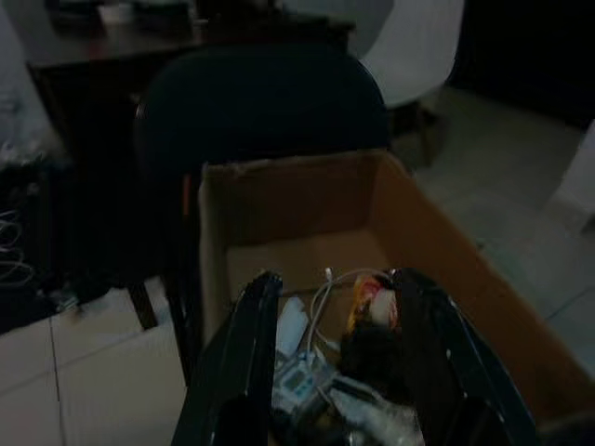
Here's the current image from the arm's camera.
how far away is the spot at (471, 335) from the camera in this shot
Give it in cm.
7.8 cm, roughly.

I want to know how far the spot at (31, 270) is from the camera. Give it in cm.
Somewhere near 118.0 cm.

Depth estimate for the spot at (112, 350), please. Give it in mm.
Close to 982 mm.

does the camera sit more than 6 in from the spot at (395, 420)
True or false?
True.

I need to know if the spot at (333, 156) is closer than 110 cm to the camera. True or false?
True.

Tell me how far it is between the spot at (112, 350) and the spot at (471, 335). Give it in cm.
Estimated: 109.8 cm.

